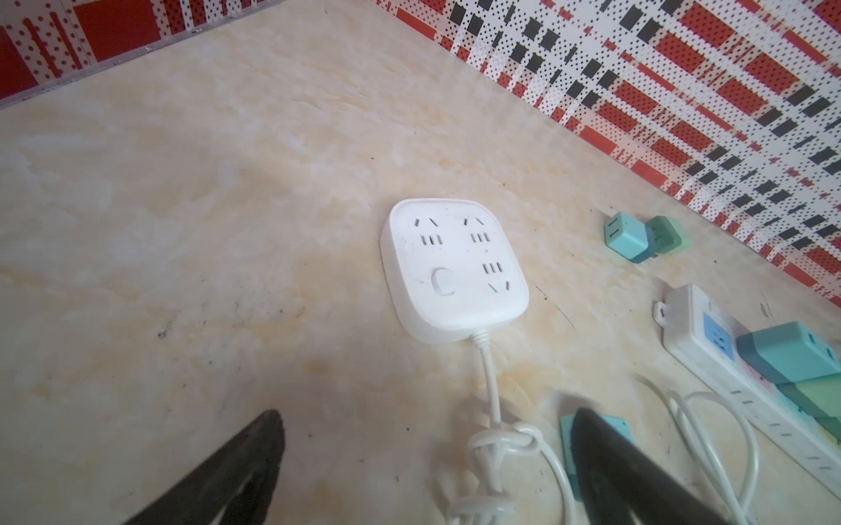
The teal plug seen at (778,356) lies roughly 35.0 centimeters from the fingertips.
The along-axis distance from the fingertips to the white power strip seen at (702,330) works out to 15.4 centimeters.
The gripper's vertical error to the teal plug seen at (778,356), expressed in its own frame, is 9.9 centimeters down.
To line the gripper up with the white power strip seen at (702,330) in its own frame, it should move 25.9 centimeters to the right and 9.2 centimeters down.
